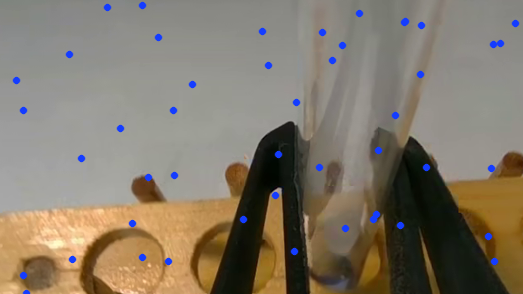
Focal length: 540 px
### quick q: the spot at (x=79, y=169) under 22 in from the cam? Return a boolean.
True

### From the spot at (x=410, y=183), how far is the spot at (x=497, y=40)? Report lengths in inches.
Roughly 8.5 in

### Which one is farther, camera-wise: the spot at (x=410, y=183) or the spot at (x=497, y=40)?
The spot at (x=497, y=40)

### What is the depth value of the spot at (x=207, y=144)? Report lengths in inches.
Roughly 10.8 in

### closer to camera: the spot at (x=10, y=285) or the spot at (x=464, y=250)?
The spot at (x=464, y=250)

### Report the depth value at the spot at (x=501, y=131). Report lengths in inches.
Roughly 10.3 in

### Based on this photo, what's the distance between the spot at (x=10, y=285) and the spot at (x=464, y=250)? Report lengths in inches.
Roughly 4.9 in

